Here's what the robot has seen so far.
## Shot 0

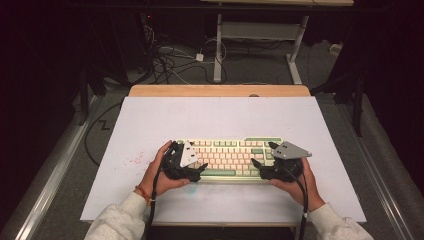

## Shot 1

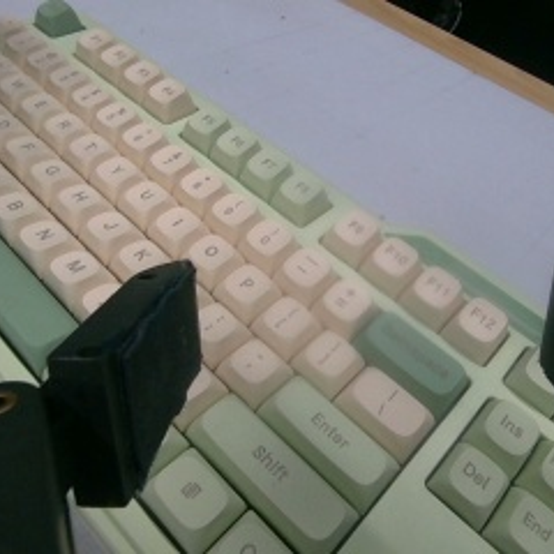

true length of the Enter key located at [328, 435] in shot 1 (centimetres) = 4.0
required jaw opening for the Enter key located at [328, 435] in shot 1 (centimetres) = 1.6
